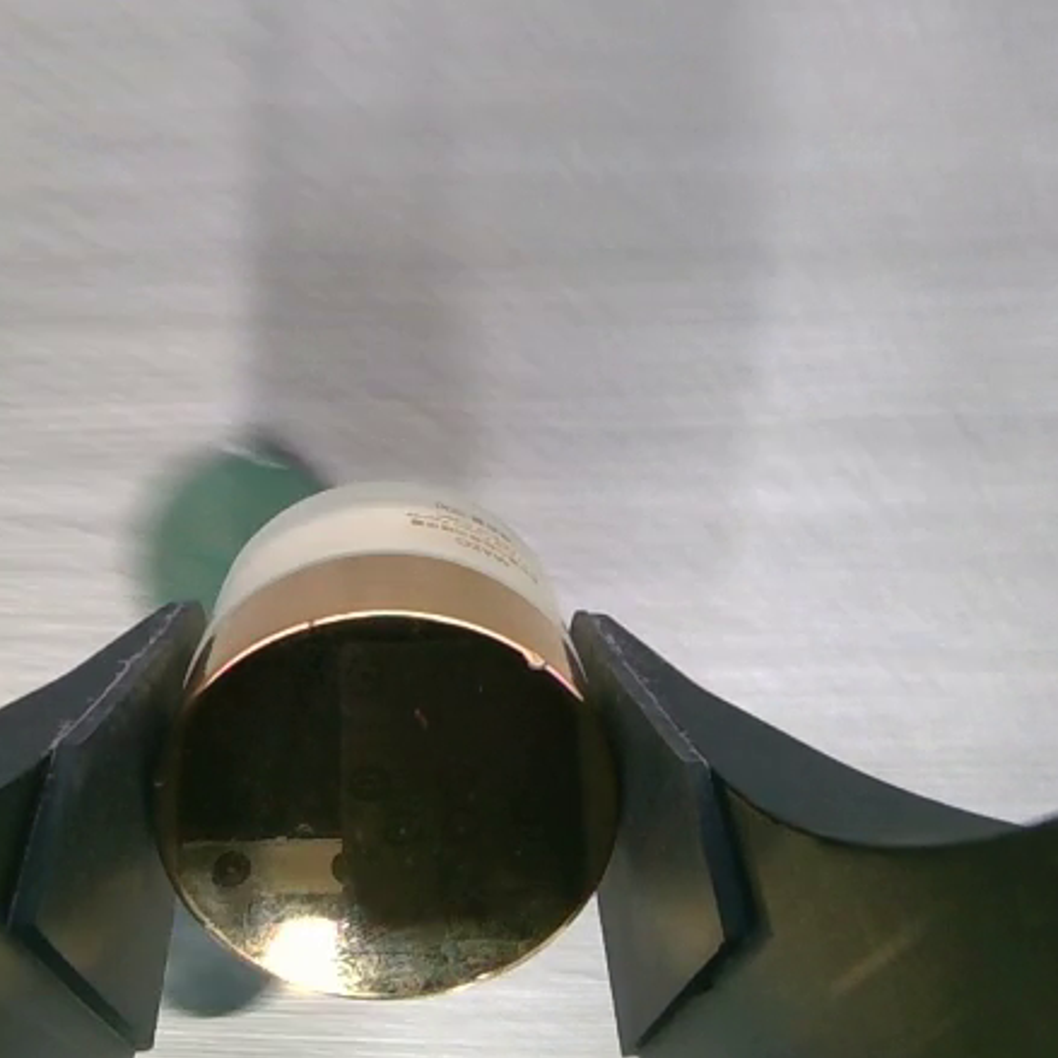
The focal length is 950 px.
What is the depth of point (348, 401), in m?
0.216
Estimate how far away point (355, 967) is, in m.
0.116
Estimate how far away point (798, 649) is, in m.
0.223
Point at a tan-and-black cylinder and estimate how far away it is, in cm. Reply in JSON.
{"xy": [386, 806], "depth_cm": 11.3}
